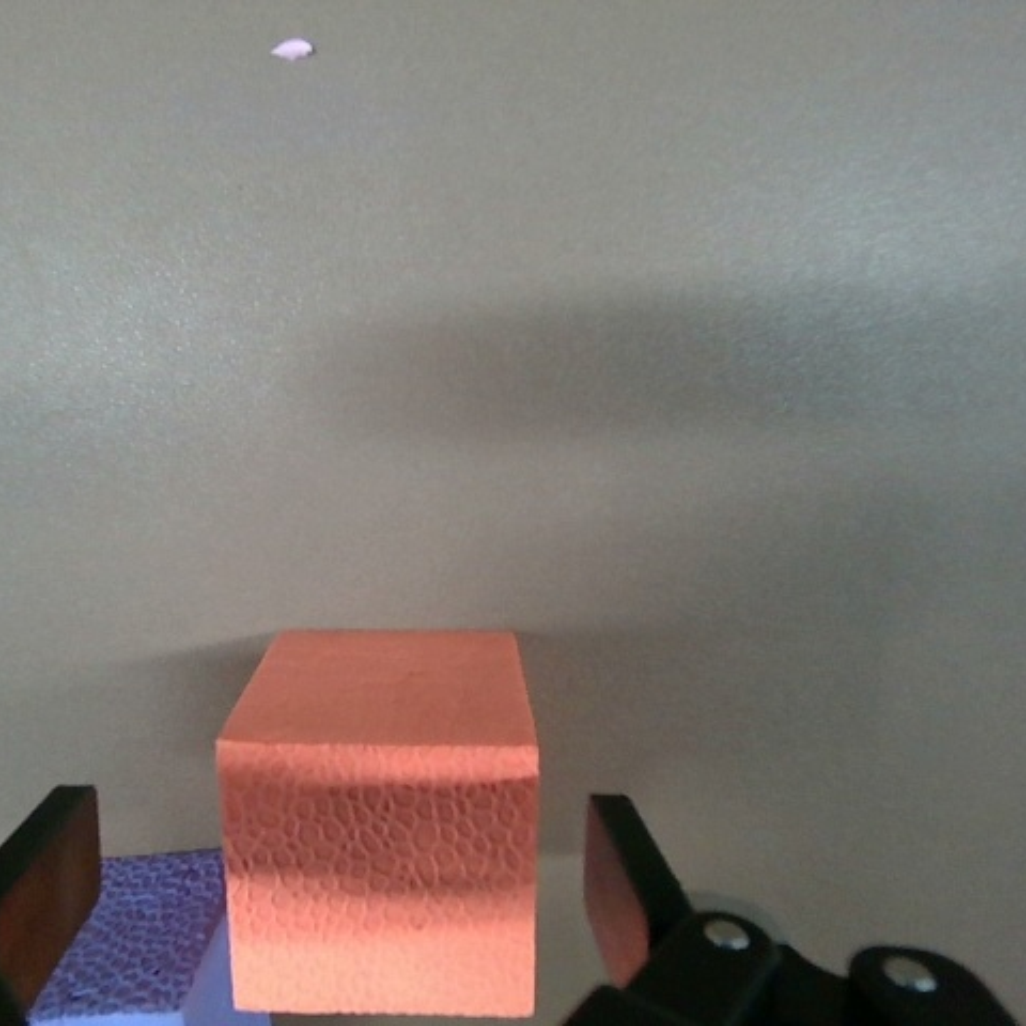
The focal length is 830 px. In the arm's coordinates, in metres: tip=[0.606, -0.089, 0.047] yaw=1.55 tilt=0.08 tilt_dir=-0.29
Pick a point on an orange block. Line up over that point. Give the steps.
Orange block: pixel (383, 845)
Where the gripper would land: (343, 835)
Offset right in the image ~ 0.008 m
Offset up in the image ~ 0.001 m
Image right, in the arm's axes = (cos(yaw), sin(yaw)) = (cos(1.55), sin(1.55)) = (0.021, 1.000)
Image up, in the arm's axes = (-sin(yaw), cos(yaw)) = (-1.000, 0.021)
Move = offset right * image right + offset up * image up = 0.008 * (0.021, 1.000) + 0.001 * (-1.000, 0.021) = (-0.001, 0.008) m
New position = tip + move = (0.606, -0.089) + (-0.001, 0.008) = (0.605, -0.081) m
Distance to move = sqrt((-0.001)**2 + 0.008**2) = 0.008 m
Lined up already (within 0.02 m)? 0.008 < 0.02, so yes
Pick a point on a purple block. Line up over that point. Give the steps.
Purple block: pixel (135, 930)
Where the gripper would land: (343, 835)
Offset right in the image ~ -0.055 m
Offset up in the image ~ -0.041 m
Image right, in the arm's axes = (cos(yaw), sin(yaw)) = (cos(1.55), sin(1.55)) = (0.021, 1.000)
Image up, in the arm's axes = (-sin(yaw), cos(yaw)) = (-1.000, 0.021)
Move = offset right * image right + offset up * image up = -0.055 * (0.021, 1.000) + (-0.041) * (-1.000, 0.021) = (0.040, -0.056) m
New position = tip + move = (0.606, -0.089) + (0.040, -0.056) = (0.646, -0.145) m
Distance to move = sqrt(0.040**2 + (-0.056)**2) = 0.069 m
Lined up already (within 0.02 m)? 0.069 >= 0.02, so no
